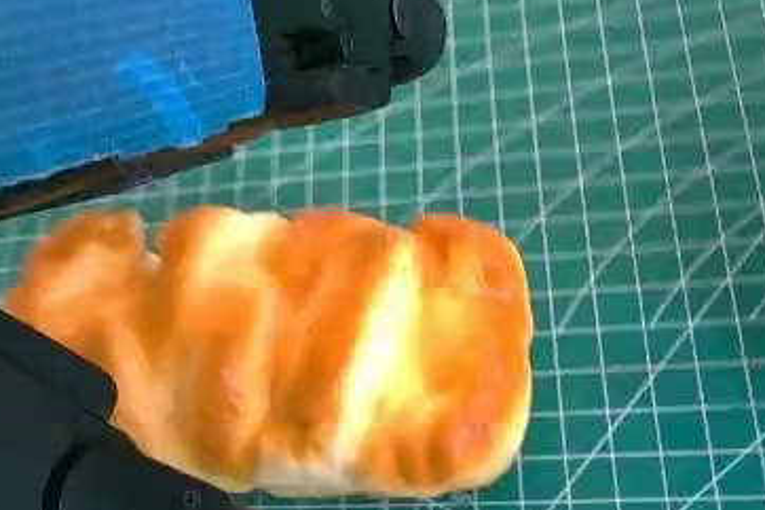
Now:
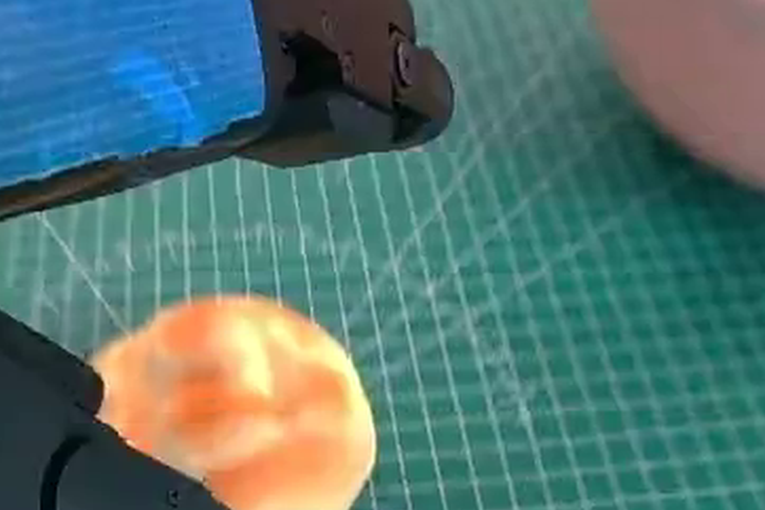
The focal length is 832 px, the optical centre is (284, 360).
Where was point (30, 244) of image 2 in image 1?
hidden
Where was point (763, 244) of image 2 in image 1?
out of view
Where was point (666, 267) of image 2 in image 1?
out of view
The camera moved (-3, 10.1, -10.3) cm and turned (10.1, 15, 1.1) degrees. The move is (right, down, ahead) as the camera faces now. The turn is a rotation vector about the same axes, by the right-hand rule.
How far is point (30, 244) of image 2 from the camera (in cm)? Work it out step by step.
Same point in image 1: hidden, so can't triangulate
Depth by eye: about 28.2 cm
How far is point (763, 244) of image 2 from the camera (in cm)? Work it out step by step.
Same point in image 1: out of view, so can't triangulate
Depth by eye: about 28.1 cm
